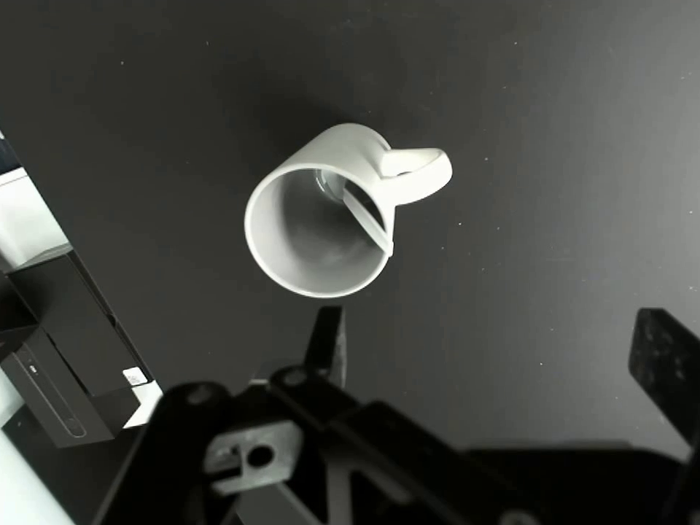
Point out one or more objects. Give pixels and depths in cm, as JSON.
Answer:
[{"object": "white spoon", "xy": [366, 223], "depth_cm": 32.0}]

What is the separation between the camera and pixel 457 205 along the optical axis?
1.374ft

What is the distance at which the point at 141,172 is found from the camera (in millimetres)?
452

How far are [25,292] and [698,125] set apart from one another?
75.5 cm

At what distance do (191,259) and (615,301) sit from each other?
366mm

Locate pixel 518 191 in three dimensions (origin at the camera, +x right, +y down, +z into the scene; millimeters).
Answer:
(130, -55, 405)

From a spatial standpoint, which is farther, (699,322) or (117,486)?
(699,322)

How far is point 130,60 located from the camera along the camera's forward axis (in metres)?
0.410

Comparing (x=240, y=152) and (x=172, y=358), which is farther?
(x=172, y=358)

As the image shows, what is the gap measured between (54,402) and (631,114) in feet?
2.621

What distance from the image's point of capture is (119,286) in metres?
0.510

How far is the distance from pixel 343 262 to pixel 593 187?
20.2 centimetres

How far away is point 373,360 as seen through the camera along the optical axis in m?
0.503

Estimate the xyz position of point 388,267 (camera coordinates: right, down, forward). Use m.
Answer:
(0.033, 0.005, 0.455)

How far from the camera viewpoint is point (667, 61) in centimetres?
34.6

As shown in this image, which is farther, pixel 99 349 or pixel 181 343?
pixel 99 349

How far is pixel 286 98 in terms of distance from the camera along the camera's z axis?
40.3 centimetres

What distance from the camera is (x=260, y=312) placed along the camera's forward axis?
0.499 meters
